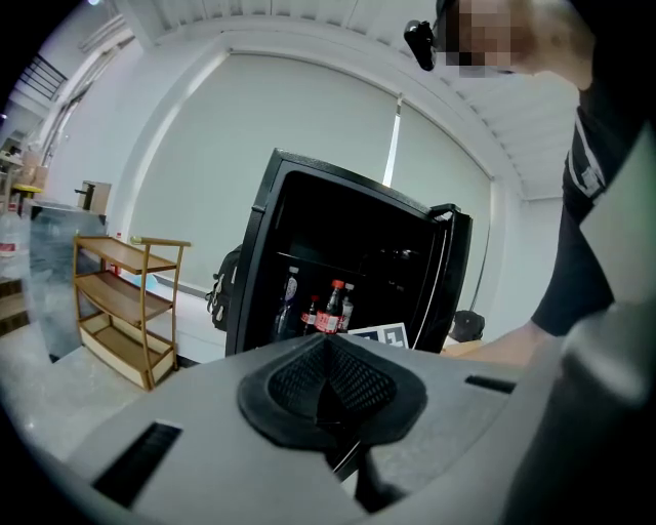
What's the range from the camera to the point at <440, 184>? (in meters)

1.225 m

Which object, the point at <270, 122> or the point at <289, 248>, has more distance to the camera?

the point at <270, 122>

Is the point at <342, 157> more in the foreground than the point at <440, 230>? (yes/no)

no

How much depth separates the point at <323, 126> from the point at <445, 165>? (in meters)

0.290 m

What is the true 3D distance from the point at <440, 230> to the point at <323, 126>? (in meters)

1.183 m

